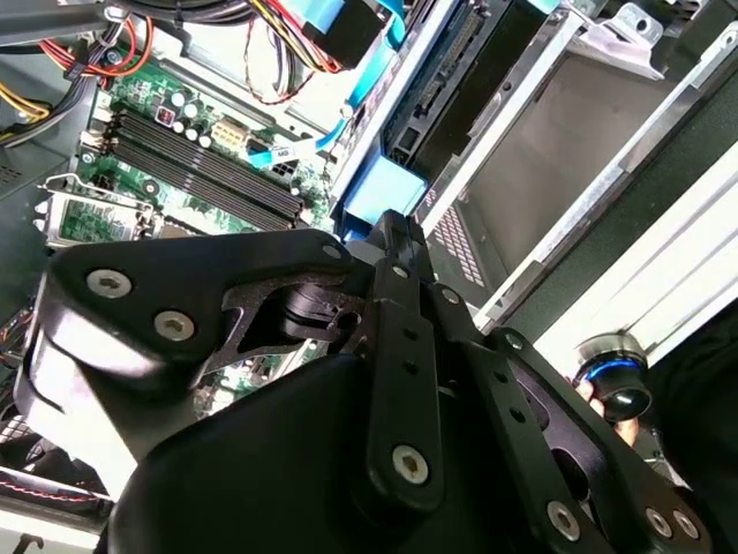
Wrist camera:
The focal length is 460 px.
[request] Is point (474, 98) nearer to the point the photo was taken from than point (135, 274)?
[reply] Nope
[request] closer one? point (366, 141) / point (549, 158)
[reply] point (366, 141)
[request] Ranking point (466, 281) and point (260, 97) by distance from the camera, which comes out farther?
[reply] point (260, 97)
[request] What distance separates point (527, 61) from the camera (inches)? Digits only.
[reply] 6.1
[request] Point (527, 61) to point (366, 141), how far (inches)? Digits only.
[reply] 2.5
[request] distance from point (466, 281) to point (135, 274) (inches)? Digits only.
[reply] 6.6
